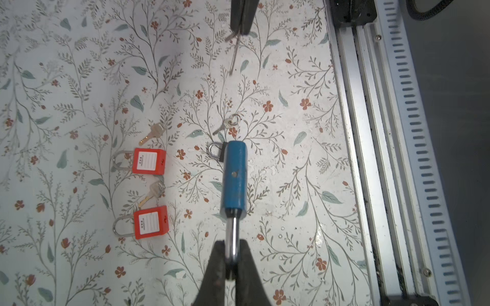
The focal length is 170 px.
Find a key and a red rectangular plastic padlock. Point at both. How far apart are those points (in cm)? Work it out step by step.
Key: pixel (157, 130), depth ~ 30.2 cm
Red rectangular plastic padlock: pixel (148, 161), depth ~ 27.5 cm
Difference across the image ~ 4.9 cm
Depth difference = 30.2 - 27.5 = 2.7 cm
Total distance = sqrt(difference across the image**2 + depth difference**2) = sqrt(4.9**2 + 2.7**2) = 5.6 cm
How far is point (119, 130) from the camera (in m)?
0.307
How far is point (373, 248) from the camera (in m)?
0.265
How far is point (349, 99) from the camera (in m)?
0.295
